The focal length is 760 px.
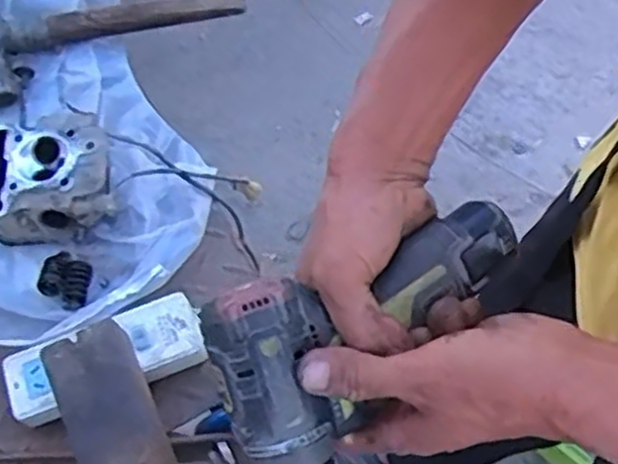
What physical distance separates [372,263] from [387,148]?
71 millimetres

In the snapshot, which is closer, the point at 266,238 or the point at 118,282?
the point at 118,282

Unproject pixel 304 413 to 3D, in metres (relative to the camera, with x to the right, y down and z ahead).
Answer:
(-0.002, 0.091, 0.380)

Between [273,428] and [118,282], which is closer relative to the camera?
[273,428]

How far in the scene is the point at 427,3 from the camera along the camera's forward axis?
0.42m

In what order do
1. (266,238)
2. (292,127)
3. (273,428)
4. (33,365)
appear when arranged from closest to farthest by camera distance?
(273,428) → (33,365) → (266,238) → (292,127)

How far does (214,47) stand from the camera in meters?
1.74

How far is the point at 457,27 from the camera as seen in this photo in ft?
1.38

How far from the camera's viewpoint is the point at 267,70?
1.72m

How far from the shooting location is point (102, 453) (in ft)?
1.64

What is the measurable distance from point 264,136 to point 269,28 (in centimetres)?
30.8

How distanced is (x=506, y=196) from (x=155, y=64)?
2.600 ft

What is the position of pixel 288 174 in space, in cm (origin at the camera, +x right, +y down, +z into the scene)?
(-4.1, -11.3, 152.6)

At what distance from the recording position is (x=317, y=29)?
5.844ft

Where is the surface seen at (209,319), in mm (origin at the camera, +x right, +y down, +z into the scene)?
(-50, 44, 381)

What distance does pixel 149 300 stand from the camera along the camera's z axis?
654 millimetres

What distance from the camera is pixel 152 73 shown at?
161.6cm

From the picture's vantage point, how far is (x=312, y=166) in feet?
5.15

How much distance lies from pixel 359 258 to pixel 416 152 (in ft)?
0.26

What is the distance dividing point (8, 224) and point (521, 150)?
117.4 cm

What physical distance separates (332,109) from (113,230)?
102.2cm

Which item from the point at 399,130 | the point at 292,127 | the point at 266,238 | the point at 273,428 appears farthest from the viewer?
the point at 292,127

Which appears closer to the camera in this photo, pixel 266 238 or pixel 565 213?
pixel 565 213
